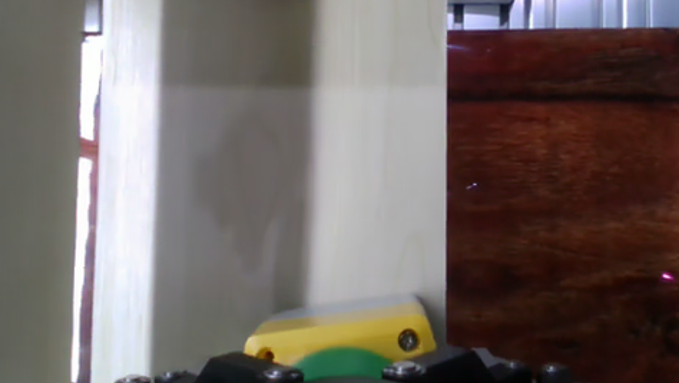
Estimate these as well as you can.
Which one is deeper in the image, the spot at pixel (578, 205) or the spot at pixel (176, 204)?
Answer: the spot at pixel (578, 205)
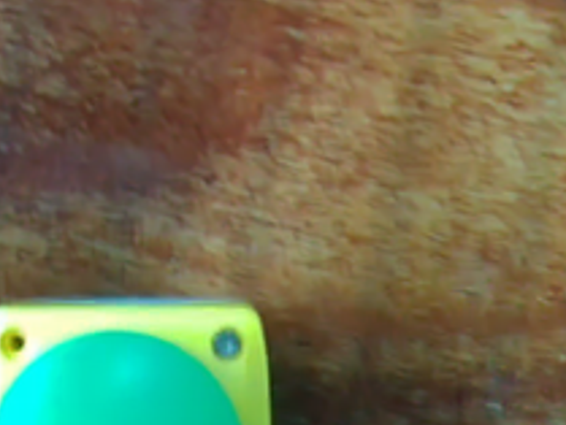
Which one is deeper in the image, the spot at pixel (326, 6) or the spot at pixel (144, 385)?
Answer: the spot at pixel (326, 6)
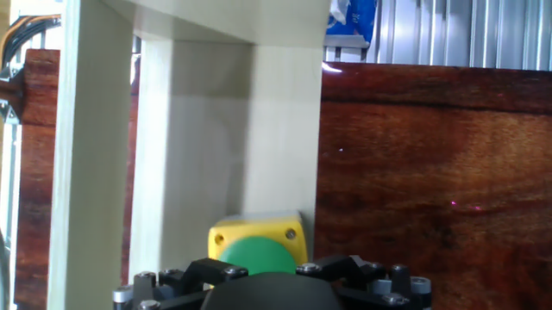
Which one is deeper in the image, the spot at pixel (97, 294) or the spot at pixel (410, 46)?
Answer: the spot at pixel (410, 46)
